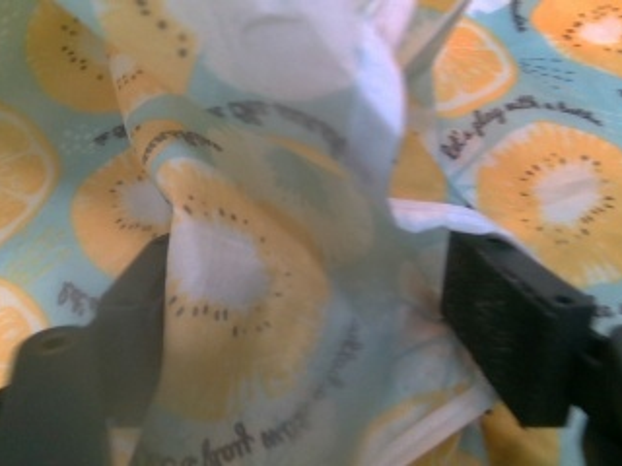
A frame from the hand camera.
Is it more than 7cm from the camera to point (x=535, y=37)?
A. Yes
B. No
A.

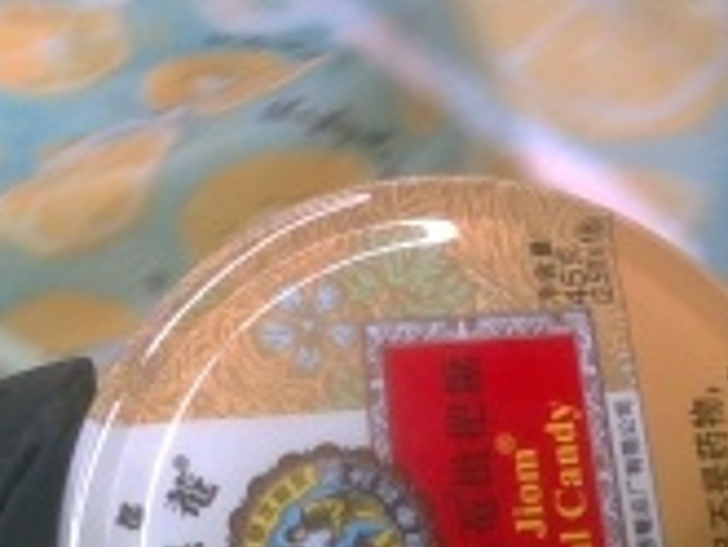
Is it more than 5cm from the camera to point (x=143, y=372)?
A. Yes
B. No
A.

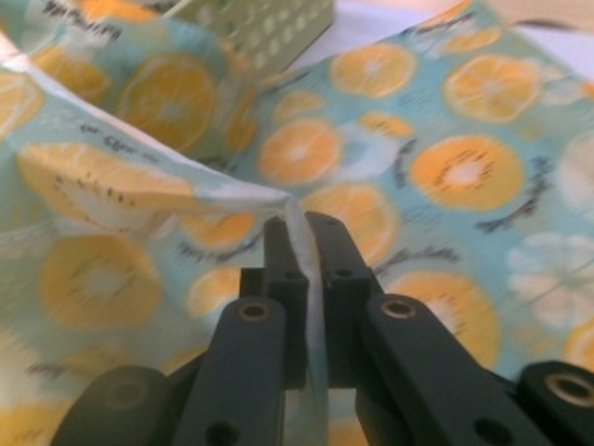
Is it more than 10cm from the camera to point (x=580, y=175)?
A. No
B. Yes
B.

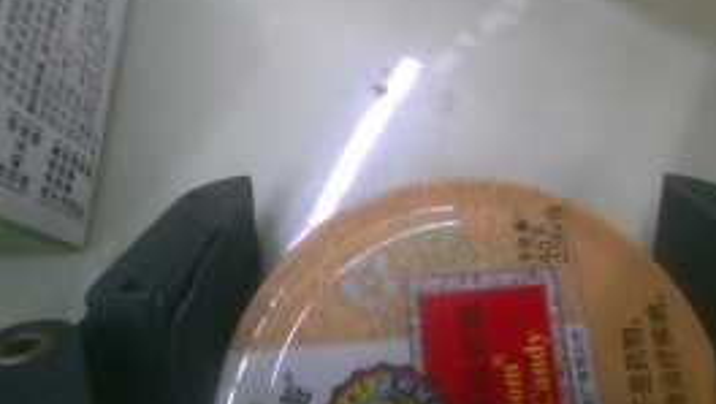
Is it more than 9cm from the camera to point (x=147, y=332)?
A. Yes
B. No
B.

